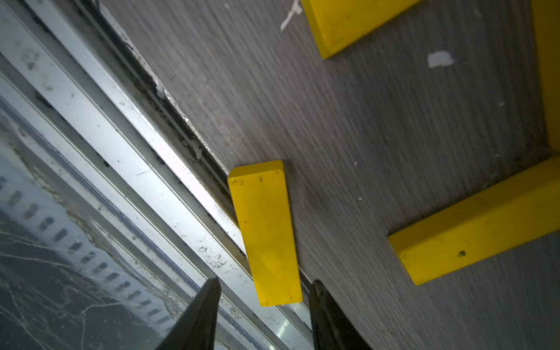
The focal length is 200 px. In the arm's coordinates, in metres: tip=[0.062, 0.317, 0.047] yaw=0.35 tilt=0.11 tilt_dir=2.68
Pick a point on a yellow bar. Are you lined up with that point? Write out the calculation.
Yellow bar: at (257, 183)
Where the gripper would land: (276, 255)
Offset right in the picture ≈ -0.010 m
Offset up in the picture ≈ 0.042 m
Picture right, in the arm's axes = (cos(yaw), sin(yaw)) = (cos(0.35), sin(0.35)) = (0.939, 0.343)
Picture up, in the arm's axes = (-sin(yaw), cos(yaw)) = (-0.343, 0.939)
Move = offset right × picture right + offset up × picture up = -0.010 × (0.939, 0.343) + 0.042 × (-0.343, 0.939) = (-0.024, 0.036) m
New position = tip + move = (0.062, 0.317) + (-0.024, 0.036) = (0.038, 0.353) m
Length of the move = √((-0.024)² + 0.036²) = 0.043 m
Lined up (within 0.02 m)? 0.043 ≥ 0.02, so no
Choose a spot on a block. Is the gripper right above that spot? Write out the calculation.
Block: at (341, 21)
Where the gripper would land: (276, 255)
Offset right in the picture ≈ 0.023 m
Offset up in the picture ≈ 0.106 m
Picture right, in the arm's axes = (cos(yaw), sin(yaw)) = (cos(0.35), sin(0.35)) = (0.939, 0.343)
Picture up, in the arm's axes = (-sin(yaw), cos(yaw)) = (-0.343, 0.939)
Move = offset right × picture right + offset up × picture up = 0.023 × (0.939, 0.343) + 0.106 × (-0.343, 0.939) = (-0.015, 0.107) m
New position = tip + move = (0.062, 0.317) + (-0.015, 0.107) = (0.047, 0.424) m
Length of the move = √((-0.015)² + 0.107²) = 0.108 m
Lined up (within 0.02 m)? 0.108 ≥ 0.02, so no
